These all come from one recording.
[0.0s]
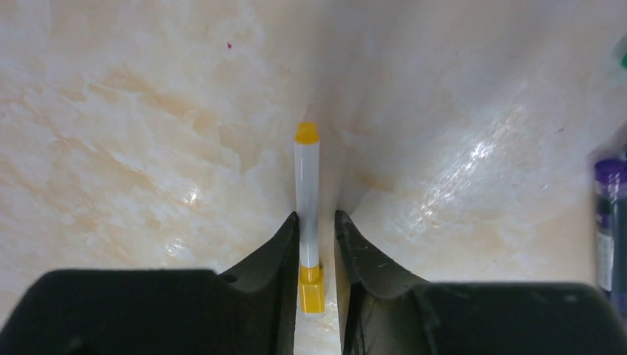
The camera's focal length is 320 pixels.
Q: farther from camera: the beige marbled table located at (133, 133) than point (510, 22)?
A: Yep.
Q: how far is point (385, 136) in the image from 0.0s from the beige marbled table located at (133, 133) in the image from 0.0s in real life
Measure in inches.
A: 5 in.
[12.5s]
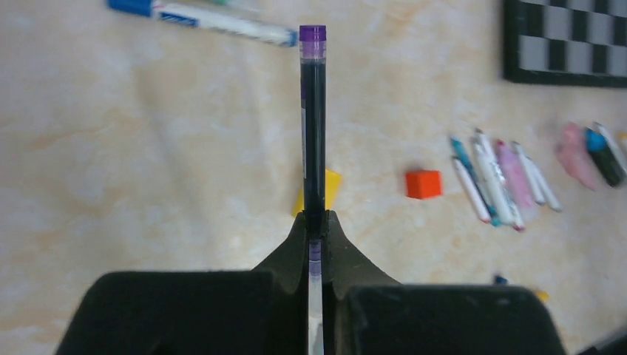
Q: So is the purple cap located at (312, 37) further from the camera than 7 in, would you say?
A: Nope.
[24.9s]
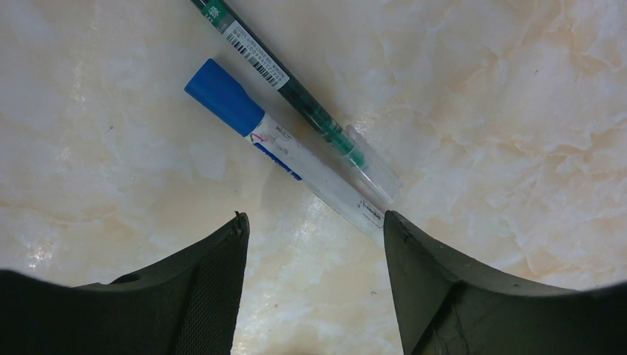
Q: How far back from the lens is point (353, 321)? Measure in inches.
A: 9 in.
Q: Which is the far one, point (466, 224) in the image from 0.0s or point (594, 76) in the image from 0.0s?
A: Point (466, 224) in the image from 0.0s.
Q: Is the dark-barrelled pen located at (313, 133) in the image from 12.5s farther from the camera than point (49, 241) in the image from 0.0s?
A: Nope.
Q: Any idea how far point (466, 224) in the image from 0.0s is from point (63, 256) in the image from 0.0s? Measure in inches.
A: 10 in.
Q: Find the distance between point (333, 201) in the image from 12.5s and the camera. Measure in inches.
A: 12 in.
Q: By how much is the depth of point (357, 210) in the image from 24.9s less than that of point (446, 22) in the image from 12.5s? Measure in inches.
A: 7 in.
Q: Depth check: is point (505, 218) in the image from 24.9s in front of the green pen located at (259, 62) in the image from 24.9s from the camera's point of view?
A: Nope.
